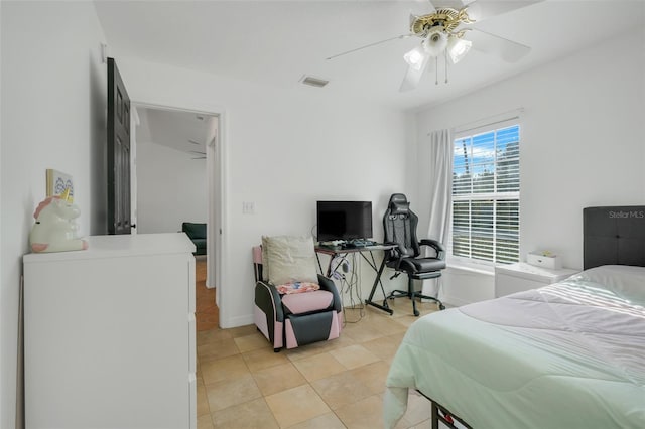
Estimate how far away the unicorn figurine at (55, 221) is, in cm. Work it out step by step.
Endpoints: (66, 190), (66, 251)
True size: about 20.9 cm
Apparent size = 251 - 190 = 61 px
Focal length: about 300 px
Depth = focal length * true size / apparent size = 300 * 20.9 / 61 = 102.8 cm
